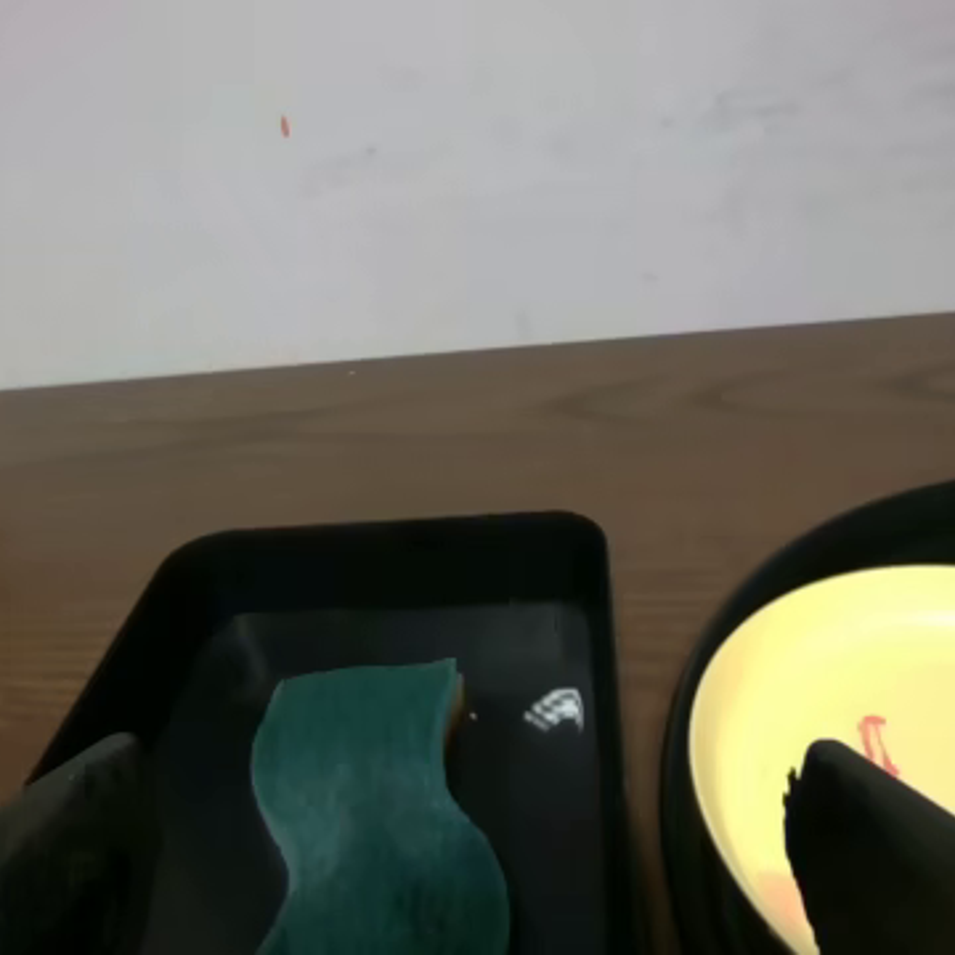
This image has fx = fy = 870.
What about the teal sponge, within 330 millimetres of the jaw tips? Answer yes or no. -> yes
